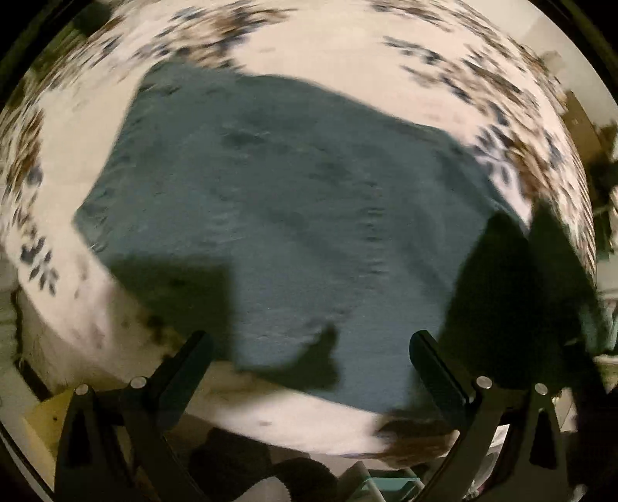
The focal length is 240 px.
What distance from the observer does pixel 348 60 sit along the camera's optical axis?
0.624ft

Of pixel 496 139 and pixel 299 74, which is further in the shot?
pixel 496 139

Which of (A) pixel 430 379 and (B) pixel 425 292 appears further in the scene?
(B) pixel 425 292

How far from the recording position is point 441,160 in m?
0.180

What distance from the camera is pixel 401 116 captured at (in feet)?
0.626

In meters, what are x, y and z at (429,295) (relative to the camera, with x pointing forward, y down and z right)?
(0.166, 0.025, 0.092)

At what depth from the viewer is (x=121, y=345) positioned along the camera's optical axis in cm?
13.2

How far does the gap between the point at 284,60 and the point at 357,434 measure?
356 millimetres

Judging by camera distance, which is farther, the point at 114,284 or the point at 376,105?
the point at 376,105

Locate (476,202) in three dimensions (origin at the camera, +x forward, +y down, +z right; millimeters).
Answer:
(185, -59, 164)

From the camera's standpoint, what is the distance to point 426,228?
0.168m

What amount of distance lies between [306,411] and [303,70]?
303mm

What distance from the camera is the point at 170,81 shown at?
0.139 meters

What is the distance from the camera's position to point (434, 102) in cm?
20.4

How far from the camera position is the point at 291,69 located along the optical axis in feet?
0.582

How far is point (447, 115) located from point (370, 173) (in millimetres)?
162

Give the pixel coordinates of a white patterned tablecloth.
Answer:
[348,50]

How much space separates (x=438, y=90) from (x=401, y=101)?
0.086 m
